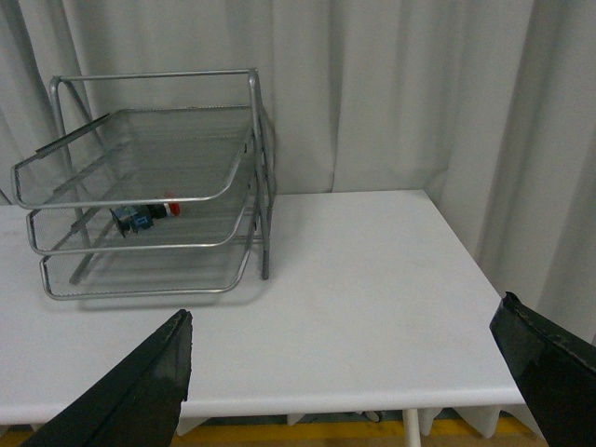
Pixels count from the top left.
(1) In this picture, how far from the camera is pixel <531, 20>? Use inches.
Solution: 23.5 inches
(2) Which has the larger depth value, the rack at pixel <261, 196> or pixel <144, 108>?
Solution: pixel <144, 108>
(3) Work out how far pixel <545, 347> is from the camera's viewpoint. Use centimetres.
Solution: 8.0 centimetres
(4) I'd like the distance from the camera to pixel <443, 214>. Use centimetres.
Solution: 73.6 centimetres
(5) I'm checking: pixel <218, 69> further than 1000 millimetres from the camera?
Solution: no
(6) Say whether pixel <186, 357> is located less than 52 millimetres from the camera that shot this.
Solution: no
